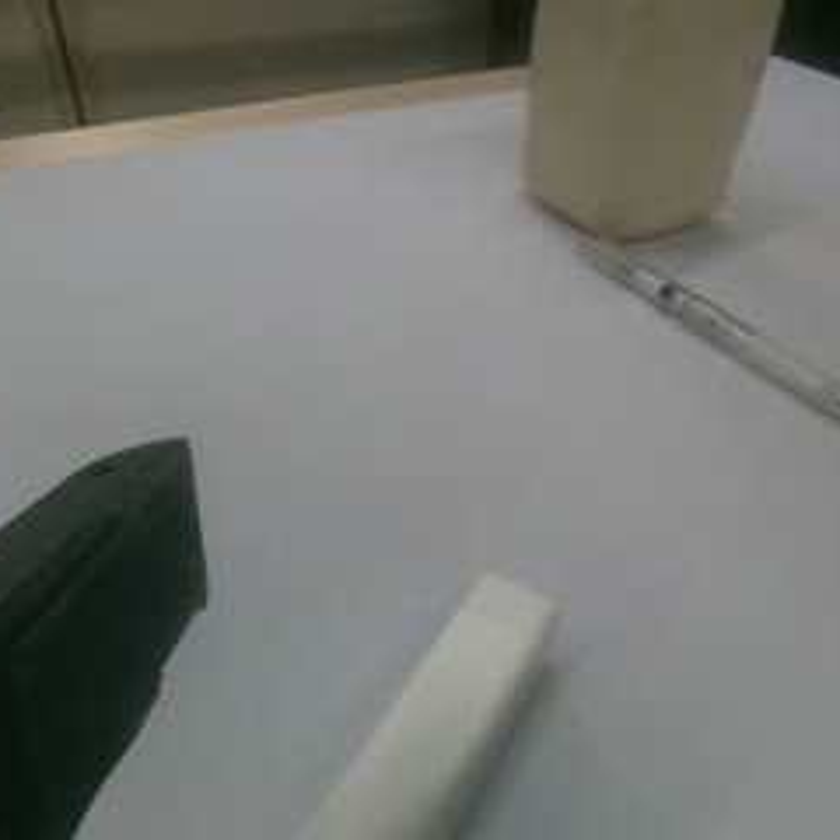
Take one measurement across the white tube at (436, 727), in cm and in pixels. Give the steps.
True size ≈ 2.0 cm
Endpoints: (398, 701), (488, 762)
Size in pixels = sqrt((488 - 398)^2 + (762 - 701)^2) = 109 px
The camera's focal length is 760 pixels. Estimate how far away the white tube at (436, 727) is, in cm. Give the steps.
Depth = focal length * true size / size in pixels = 760 * 2.0 / 109 = 13.9 cm
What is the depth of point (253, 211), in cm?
34.4
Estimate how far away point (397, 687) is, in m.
0.173
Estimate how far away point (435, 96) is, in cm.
55.7
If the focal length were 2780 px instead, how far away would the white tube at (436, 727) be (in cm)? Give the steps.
Depth = focal length * true size / size in pixels = 2780 * 2.0 / 109 = 51.0 cm
